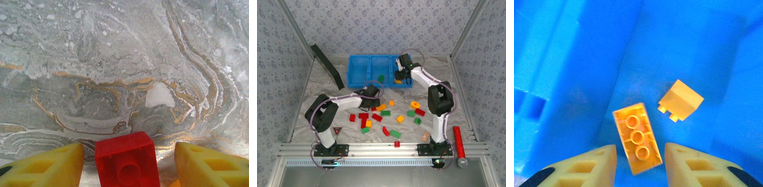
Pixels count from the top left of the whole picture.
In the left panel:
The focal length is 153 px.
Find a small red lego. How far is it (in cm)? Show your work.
Pixel: (126, 161)
Endpoints: (97, 167), (155, 158)
Apparent span = sqrt((155 - 97)^2 + (167 - 158)^2) = 59 px
True span: about 3.2 cm
Depth = focal length * true span / apparent span = 153 * 3.2 / 59 = 8.3 cm
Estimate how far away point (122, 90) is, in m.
0.099
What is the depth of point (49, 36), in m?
0.088
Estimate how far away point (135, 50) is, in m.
0.098
